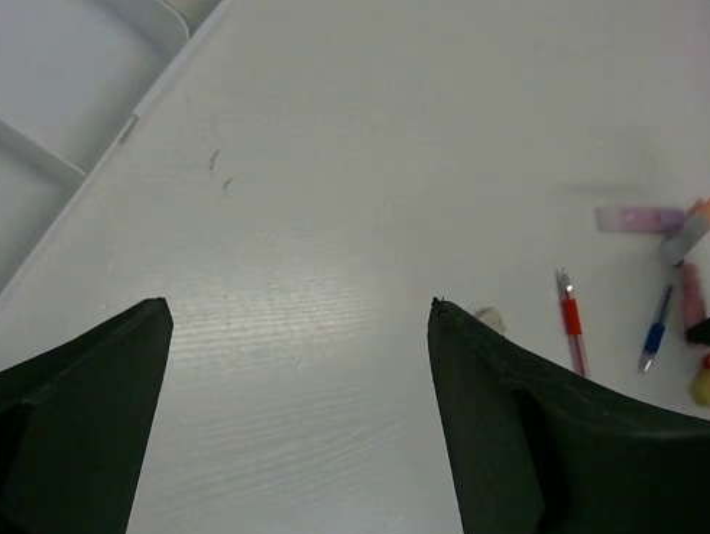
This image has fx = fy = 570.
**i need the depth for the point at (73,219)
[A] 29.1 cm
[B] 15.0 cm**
[A]

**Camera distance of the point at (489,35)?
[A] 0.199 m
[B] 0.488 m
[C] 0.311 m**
[B]

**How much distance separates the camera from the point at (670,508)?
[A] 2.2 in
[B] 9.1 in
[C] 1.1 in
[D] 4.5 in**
[A]

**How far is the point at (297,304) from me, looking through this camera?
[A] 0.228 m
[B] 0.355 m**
[B]

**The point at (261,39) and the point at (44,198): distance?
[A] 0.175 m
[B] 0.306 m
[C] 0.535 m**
[A]

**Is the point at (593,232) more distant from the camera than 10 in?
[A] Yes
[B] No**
[A]

